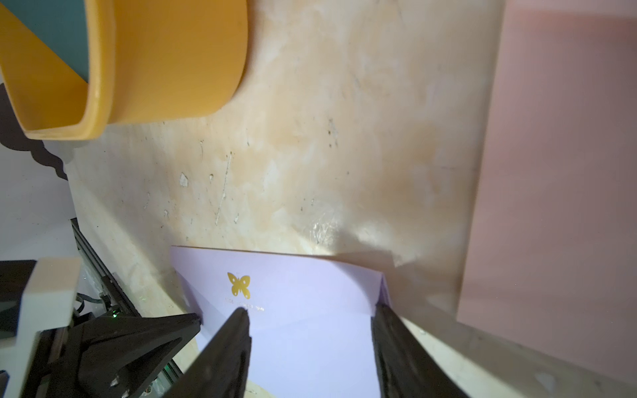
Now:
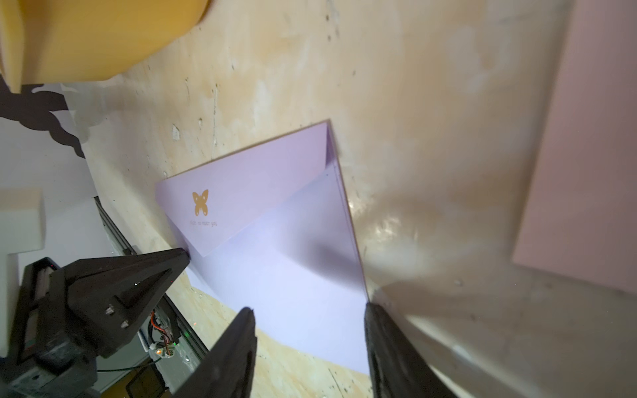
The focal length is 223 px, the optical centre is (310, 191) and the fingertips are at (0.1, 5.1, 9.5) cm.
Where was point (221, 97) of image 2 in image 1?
[234, 162]
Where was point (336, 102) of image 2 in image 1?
[334, 189]
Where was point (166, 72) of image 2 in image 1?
[180, 130]
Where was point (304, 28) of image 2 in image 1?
[311, 134]
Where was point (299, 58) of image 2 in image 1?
[306, 153]
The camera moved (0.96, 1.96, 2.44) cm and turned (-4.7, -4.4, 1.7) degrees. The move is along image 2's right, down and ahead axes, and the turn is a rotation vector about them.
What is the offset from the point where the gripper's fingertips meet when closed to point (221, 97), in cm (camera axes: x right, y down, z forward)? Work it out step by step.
Match in image 1: (234, 162)
Lens distortion: small
Without the rotation = (234, 162) rotated by (4.7, 4.4, -1.7) degrees = (251, 146)
Parallax in y = 146 − 97 = 49 px
Pixels from centre = 146 − 191 = -45 px
Depth = (focal length × move down − pixels from centre × move ahead) / parallax = (223 × 1.96 − (-45) × 2.44) / 49 = (437.08 − (-109.8)) / 49 = 546.88 / 49 = 11.2 cm
Right of the camera ≈ -4.5 cm
Down from the camera ≈ -4.4 cm
Offset = (right, down, depth) − fingertips = (-4.5, -4.4, 11.2) − (0.1, 5.1, 9.5) = (-4.6, -9.5, 1.7) cm
If I closed now, would that point be between the fingertips? no
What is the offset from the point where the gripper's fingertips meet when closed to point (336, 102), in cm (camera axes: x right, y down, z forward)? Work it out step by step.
Match in image 1: (334, 189)
Lens distortion: small, but non-square pixels can throw off triangulation
Estimated depth ≈ 7.9 cm
Right of the camera ≈ 0.9 cm
Down from the camera ≈ -2.9 cm
Offset = (right, down, depth) − fingertips = (0.9, -2.9, 7.9) − (0.1, 5.1, 9.5) = (0.8, -8.0, -1.6) cm
If I closed now, would that point be between the fingertips? no
